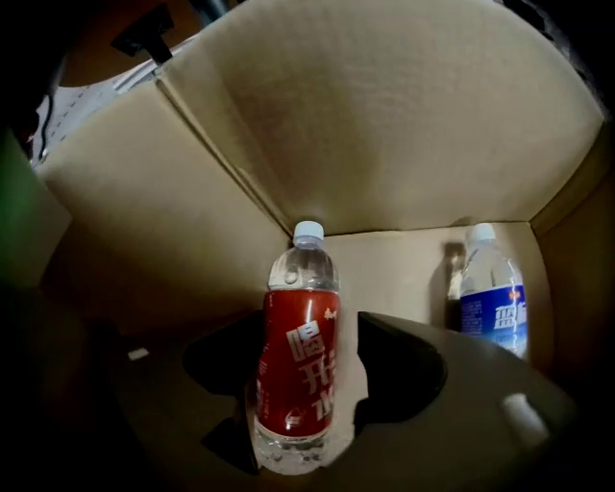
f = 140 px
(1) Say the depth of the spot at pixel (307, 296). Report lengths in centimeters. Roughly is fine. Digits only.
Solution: 8
